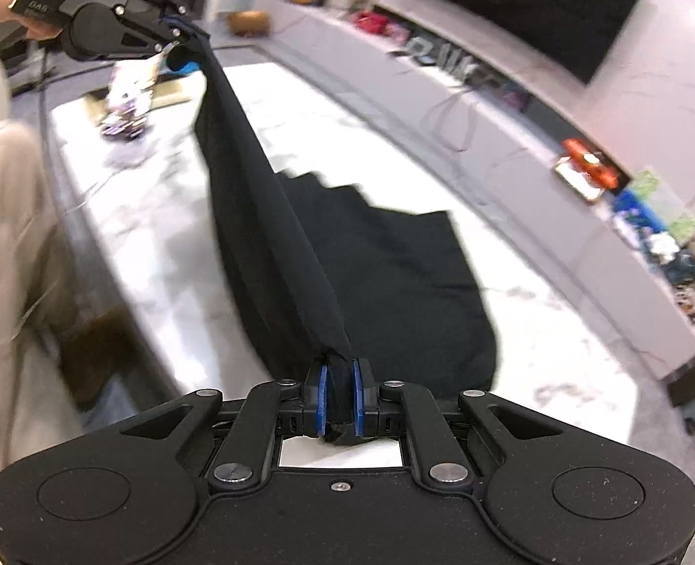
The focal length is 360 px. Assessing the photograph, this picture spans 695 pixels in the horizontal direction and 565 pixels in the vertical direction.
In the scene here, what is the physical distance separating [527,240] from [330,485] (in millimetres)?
1610

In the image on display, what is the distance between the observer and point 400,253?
20.31 inches

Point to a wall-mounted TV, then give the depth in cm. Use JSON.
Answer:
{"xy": [531, 2], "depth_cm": 107.7}

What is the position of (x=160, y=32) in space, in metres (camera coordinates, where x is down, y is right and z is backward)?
(-0.162, -0.121, -0.173)

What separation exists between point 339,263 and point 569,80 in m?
1.539

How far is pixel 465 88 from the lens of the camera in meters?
1.538

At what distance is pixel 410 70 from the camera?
1.537m

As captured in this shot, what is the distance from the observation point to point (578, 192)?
1213mm

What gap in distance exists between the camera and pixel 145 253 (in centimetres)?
40.2

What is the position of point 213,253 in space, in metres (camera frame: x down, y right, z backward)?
(-0.036, -0.166, -0.434)

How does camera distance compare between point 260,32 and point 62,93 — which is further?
point 260,32

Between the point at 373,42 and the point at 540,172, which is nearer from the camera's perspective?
the point at 540,172

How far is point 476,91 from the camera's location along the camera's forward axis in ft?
5.141

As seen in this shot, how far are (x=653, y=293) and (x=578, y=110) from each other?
0.862 meters

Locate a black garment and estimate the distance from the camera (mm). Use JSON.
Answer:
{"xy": [383, 263], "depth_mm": 494}

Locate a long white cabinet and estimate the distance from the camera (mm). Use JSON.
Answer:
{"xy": [515, 145], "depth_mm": 1356}

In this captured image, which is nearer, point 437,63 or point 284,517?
point 284,517

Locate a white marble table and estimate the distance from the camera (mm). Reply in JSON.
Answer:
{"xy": [157, 223], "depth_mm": 433}

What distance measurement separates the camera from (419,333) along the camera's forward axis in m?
0.444

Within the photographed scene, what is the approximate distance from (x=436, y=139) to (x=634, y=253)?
1.044 m

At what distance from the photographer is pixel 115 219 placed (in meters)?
0.415
